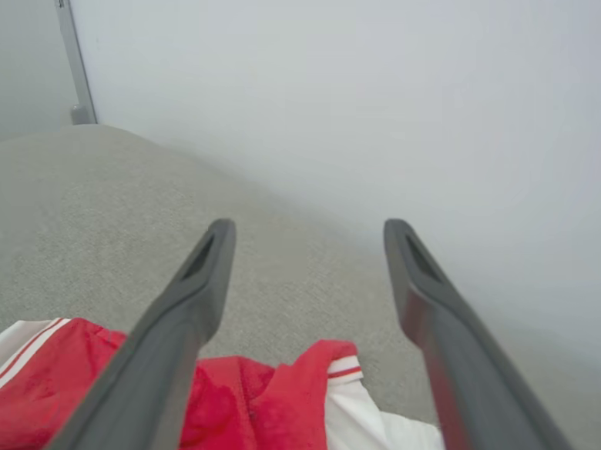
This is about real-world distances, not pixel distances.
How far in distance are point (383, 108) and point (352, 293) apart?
248mm

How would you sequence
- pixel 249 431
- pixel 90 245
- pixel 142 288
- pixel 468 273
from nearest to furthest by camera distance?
pixel 249 431 < pixel 142 288 < pixel 90 245 < pixel 468 273

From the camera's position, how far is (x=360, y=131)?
0.513 meters

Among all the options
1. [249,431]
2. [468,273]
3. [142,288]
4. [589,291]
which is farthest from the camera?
[468,273]

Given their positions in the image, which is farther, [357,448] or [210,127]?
[210,127]

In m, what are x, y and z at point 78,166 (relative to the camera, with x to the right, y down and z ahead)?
(-0.301, -0.080, 0.505)

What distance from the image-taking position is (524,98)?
1.239 ft

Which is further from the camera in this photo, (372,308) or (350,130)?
(350,130)

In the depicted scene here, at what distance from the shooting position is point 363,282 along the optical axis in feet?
1.282

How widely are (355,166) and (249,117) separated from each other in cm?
21.1

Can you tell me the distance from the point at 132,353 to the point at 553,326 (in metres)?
0.544

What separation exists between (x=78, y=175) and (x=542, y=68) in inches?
21.83

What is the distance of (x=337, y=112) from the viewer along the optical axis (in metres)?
0.520

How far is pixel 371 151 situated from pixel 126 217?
0.322m

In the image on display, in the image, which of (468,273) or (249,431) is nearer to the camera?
(249,431)

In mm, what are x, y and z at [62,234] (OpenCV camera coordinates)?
(-248, 9, 389)

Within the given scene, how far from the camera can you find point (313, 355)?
0.281 metres

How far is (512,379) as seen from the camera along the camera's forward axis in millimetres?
64

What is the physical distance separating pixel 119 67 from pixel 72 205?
0.502m

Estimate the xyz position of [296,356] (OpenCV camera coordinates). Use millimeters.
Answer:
(-4, 106, 306)

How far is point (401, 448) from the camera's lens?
254mm

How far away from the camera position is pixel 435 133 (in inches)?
17.73

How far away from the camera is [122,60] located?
77.6cm
